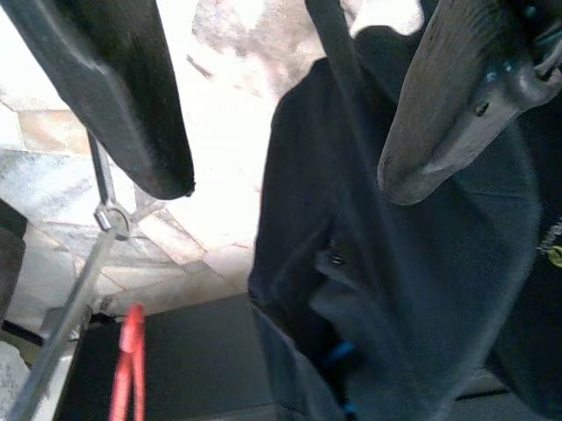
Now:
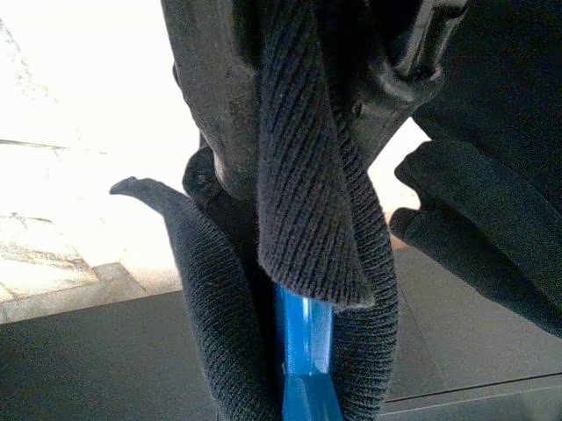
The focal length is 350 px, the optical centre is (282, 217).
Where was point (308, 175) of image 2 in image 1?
moved
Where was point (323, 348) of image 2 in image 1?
out of view
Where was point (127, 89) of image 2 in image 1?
[200, 143]
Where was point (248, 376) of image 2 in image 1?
moved
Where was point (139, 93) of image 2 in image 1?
[209, 145]
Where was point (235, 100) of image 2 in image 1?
moved
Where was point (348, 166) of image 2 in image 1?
on the gripper
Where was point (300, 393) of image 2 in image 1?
out of view
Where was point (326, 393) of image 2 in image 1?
out of view
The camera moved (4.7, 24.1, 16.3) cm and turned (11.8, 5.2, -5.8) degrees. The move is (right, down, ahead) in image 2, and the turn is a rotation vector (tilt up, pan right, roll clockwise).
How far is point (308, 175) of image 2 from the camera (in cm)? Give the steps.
Same point in image 1: it moved, so can't triangulate
Estimated depth ≈ 5.3 cm
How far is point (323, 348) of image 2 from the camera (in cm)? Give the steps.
Same point in image 1: out of view, so can't triangulate
Estimated depth ≈ 7.7 cm
